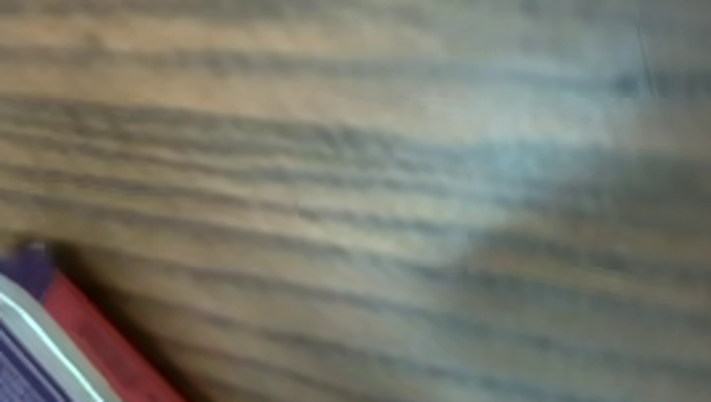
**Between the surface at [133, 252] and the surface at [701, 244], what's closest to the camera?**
surface at [701, 244]

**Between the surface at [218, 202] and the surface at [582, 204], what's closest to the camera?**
surface at [582, 204]

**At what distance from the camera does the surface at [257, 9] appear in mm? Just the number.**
158

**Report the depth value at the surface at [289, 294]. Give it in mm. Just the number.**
166

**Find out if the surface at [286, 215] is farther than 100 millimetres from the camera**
yes

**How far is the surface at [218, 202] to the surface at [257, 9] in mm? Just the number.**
38

